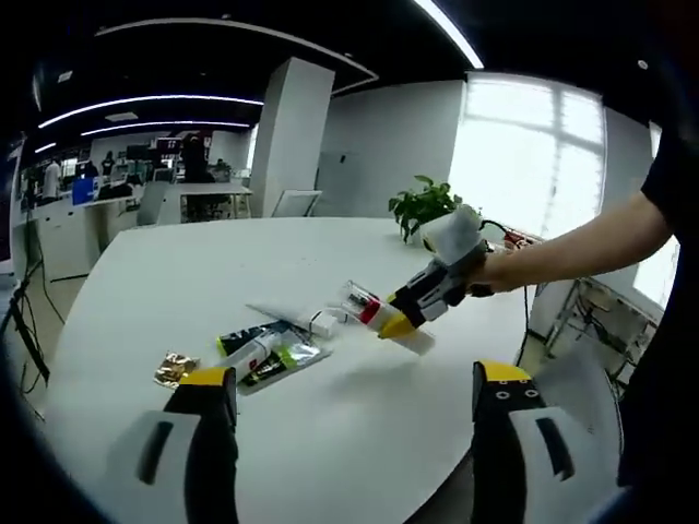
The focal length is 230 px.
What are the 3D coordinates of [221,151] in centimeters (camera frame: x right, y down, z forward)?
(-338.7, -279.2, 466.5)

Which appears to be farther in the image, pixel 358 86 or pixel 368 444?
pixel 358 86

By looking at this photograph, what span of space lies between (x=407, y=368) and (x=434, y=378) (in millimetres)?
48

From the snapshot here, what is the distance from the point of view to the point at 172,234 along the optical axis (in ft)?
2.323

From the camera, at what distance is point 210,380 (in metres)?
0.076

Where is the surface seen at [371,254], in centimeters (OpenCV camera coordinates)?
(6.6, -2.3, 86.7)

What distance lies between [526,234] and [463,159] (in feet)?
3.565

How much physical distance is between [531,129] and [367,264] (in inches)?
94.30

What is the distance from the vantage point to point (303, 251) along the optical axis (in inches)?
30.36

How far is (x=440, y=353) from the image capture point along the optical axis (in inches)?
15.29

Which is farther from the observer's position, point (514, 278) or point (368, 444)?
point (514, 278)

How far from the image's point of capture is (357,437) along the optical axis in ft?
0.712

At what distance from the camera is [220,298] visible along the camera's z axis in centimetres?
42.3

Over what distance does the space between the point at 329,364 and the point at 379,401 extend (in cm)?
9.8

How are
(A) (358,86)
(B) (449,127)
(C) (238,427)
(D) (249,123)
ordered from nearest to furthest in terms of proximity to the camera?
1. (C) (238,427)
2. (B) (449,127)
3. (A) (358,86)
4. (D) (249,123)

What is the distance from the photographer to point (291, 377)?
290 millimetres

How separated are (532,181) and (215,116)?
645.3cm

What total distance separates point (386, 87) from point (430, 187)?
2.774m

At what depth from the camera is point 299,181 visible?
2.948m

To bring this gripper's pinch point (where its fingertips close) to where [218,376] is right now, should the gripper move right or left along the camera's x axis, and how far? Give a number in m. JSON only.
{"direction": "left", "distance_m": 0.059}

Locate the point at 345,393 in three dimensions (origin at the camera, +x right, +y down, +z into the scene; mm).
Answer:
(-12, 183, 281)

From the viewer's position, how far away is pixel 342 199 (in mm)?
3571

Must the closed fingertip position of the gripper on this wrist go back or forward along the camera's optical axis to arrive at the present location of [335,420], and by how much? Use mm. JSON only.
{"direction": "forward", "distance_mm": 112}

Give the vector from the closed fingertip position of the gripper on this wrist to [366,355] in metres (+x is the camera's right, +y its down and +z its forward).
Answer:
(0.023, 0.107, 0.239)

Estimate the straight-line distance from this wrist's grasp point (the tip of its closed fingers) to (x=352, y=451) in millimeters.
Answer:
182

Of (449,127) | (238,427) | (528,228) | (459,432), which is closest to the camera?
(238,427)

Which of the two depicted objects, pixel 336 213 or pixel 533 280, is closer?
pixel 533 280
